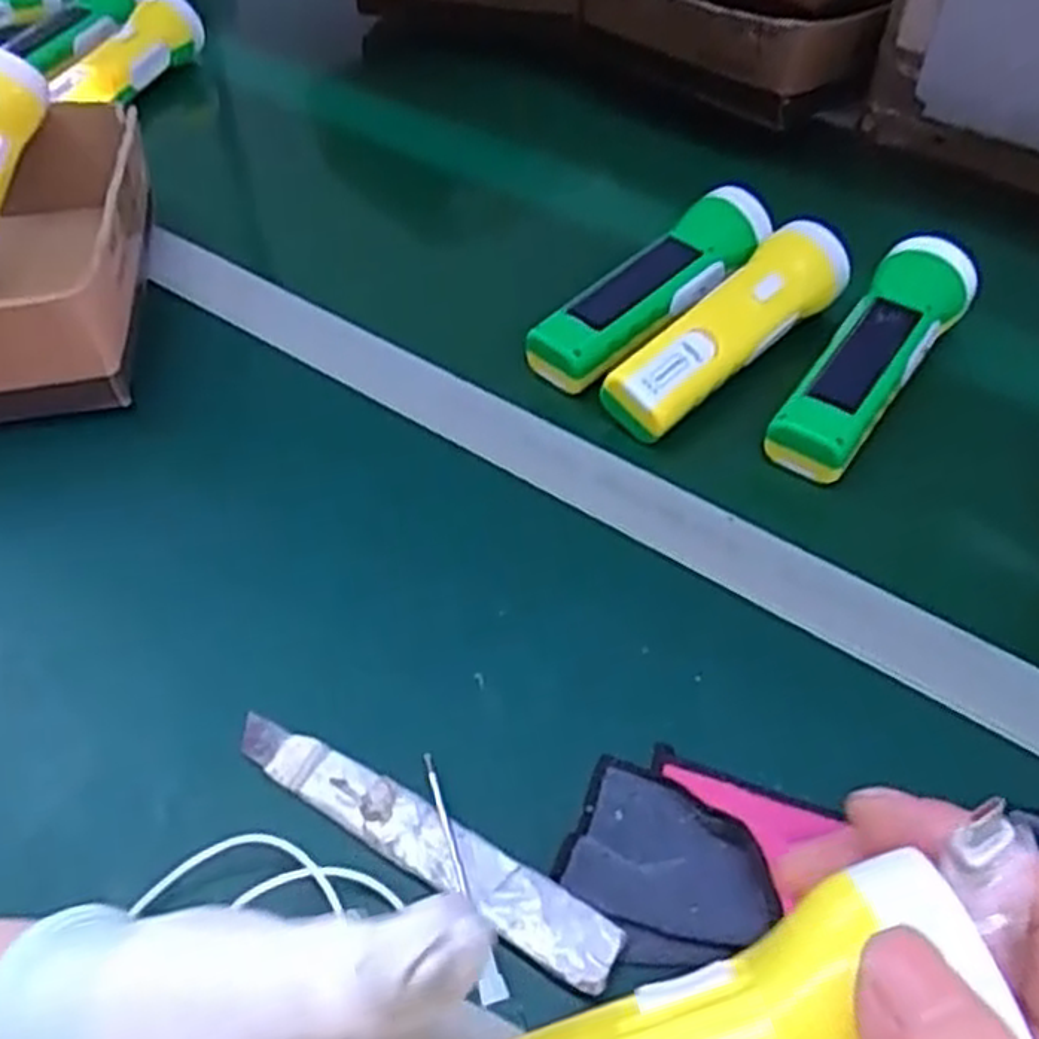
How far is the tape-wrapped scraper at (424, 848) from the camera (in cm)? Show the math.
Edges: (246, 718), (611, 968)
Physical size ≈ 17.0 cm
Size in pixels = √((611 − 246)² + (968 − 718)²) = 442 px
Focal length ≈ 1020 px
Distance from the camera = focal length × physical size / size in pixels = 1020 × 17.0 / 442 = 39.2 cm
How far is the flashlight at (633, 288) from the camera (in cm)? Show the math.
Edges: (537, 375), (760, 200)
Physical size ≈ 16.4 cm
Size in pixels = √((760 − 537)² + (375 − 200)²) = 283 px
Distance from the camera = focal length × physical size / size in pixels = 1020 × 16.4 / 283 = 59.1 cm
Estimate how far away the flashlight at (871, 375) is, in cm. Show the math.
Edges: (955, 242), (794, 473)
Physical size ≈ 15.4 cm
Size in pixels = √((955 − 794)² + (473 − 242)²) = 282 px
Distance from the camera = focal length × physical size / size in pixels = 1020 × 15.4 / 282 = 55.7 cm
